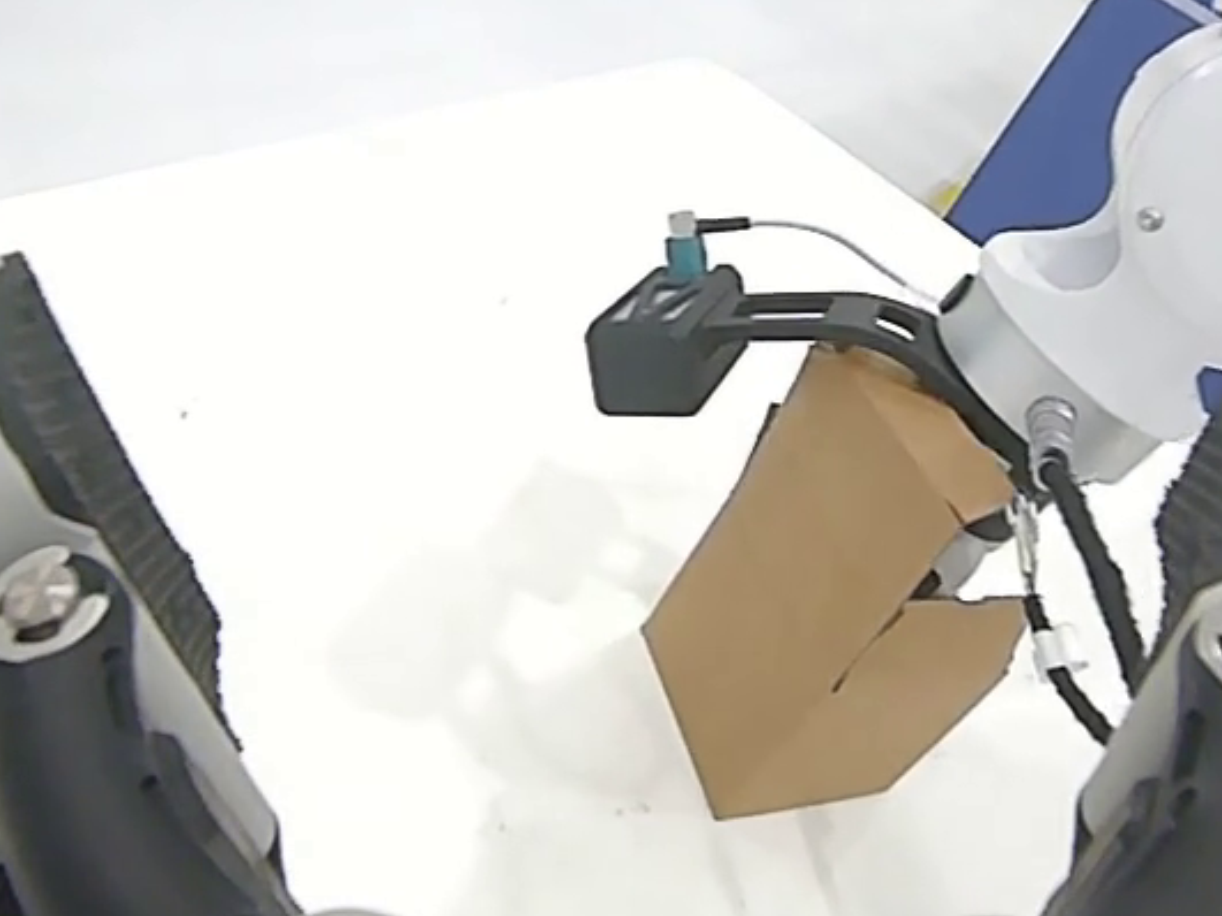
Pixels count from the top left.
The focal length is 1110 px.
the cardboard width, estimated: 10.7cm
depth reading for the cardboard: 34.8cm
